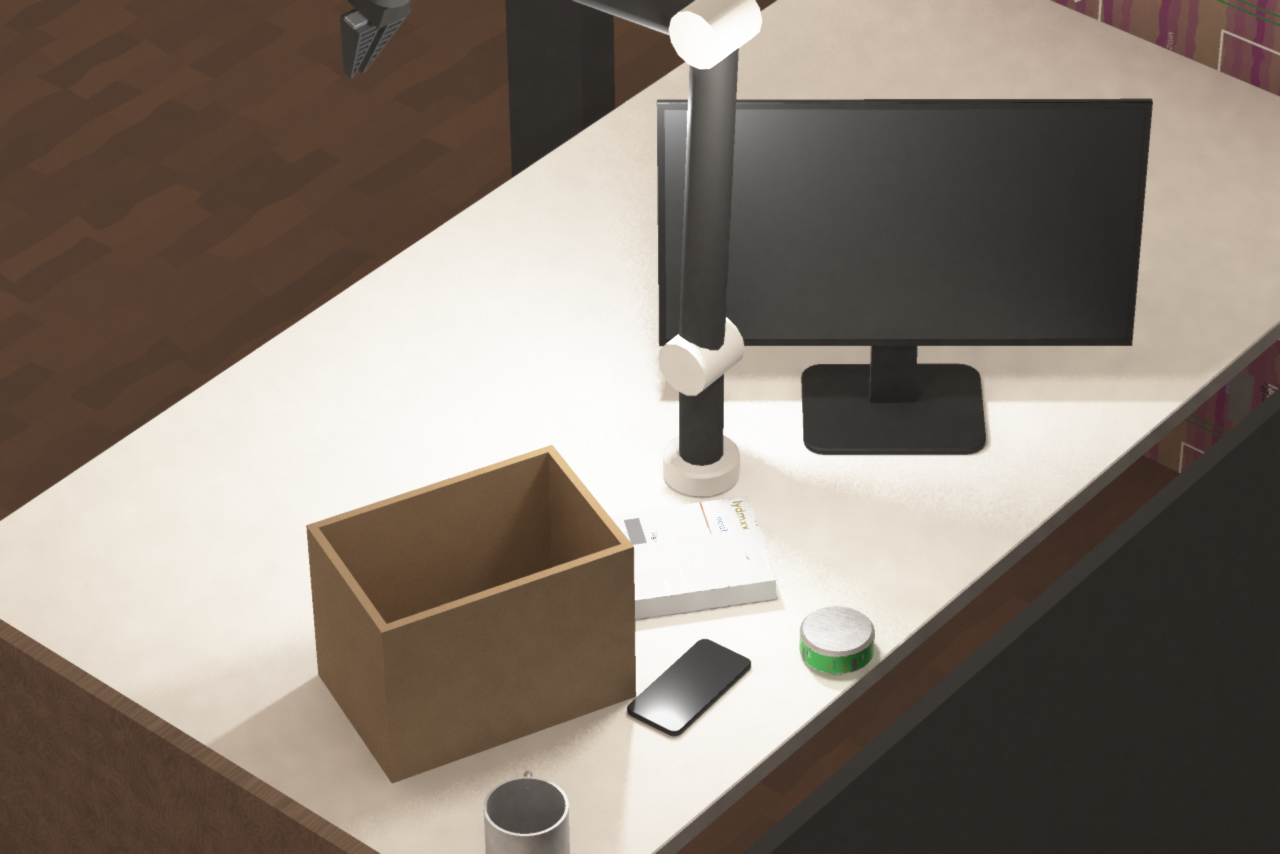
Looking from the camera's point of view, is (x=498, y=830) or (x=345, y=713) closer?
(x=498, y=830)

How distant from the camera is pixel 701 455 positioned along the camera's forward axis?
4.702 metres

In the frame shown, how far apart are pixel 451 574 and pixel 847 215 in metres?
0.640

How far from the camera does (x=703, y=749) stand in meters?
4.382

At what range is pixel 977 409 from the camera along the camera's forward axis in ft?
15.851

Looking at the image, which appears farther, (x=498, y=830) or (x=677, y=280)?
(x=677, y=280)

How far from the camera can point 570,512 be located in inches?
174.58

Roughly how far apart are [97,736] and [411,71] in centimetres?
278.1

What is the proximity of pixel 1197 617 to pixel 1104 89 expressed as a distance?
1.331m

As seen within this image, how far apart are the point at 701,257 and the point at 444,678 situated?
23.12 inches

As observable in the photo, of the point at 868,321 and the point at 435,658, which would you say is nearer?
the point at 435,658

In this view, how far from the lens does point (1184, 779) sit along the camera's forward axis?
4.390 m

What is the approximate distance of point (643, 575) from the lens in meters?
4.564

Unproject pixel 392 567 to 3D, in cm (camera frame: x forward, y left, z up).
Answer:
(442.9, 27.5, -15.6)

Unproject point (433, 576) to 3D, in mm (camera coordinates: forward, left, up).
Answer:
(4467, 232, -168)

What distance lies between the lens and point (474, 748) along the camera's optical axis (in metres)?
4.374

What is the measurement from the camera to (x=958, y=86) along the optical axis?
17.709ft
